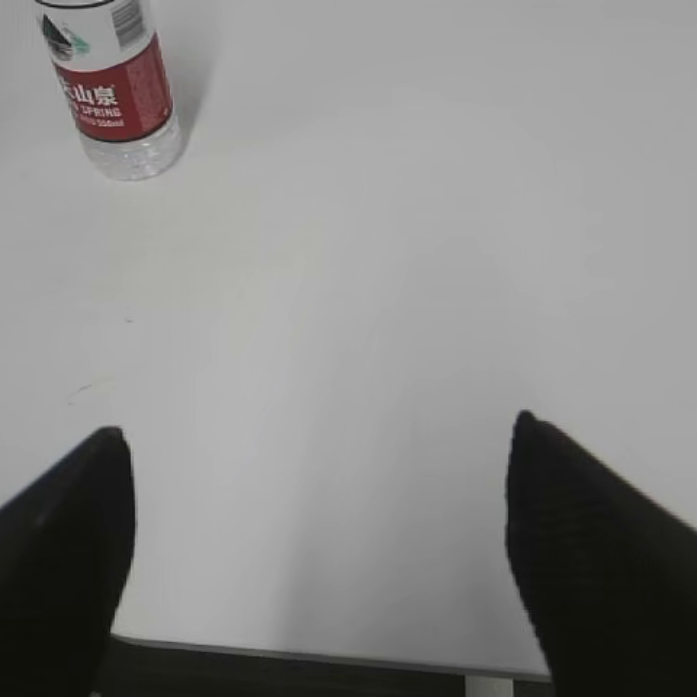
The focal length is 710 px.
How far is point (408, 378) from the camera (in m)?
0.380
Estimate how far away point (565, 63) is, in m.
0.530
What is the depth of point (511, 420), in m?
0.364
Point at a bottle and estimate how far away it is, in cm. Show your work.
Location: (113, 87)
Endpoints: (65, 97), (164, 67)
Apparent size = √((164 - 65)² + (97 - 67)²) = 103 px
Physical size ≈ 6.1 cm
Depth = focal length × physical size / apparent size = 710 × 6.1 / 103 = 42.0 cm
